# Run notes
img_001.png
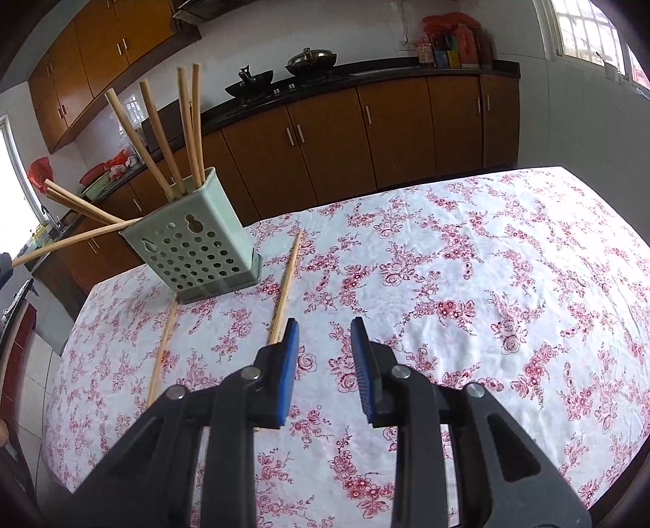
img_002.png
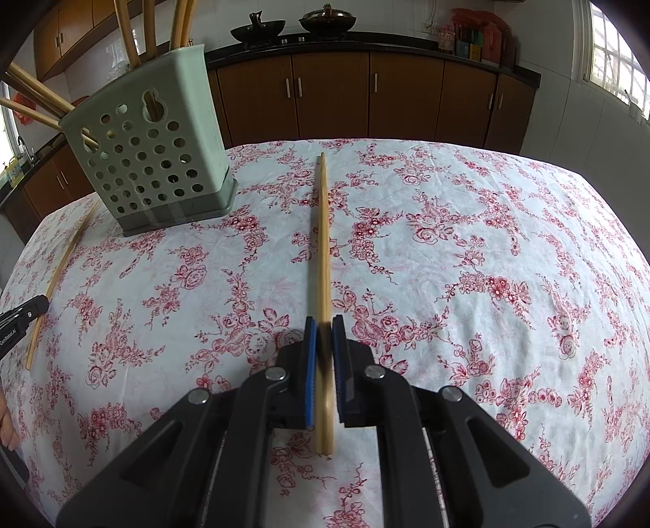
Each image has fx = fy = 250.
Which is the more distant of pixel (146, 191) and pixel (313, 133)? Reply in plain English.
Looks like pixel (313, 133).
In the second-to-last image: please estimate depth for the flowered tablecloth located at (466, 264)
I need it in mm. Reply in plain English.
Roughly 246 millimeters from the viewpoint.
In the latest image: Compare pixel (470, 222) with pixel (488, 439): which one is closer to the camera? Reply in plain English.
Pixel (488, 439) is in front.
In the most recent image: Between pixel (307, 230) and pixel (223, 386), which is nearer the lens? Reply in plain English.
I'd say pixel (223, 386).
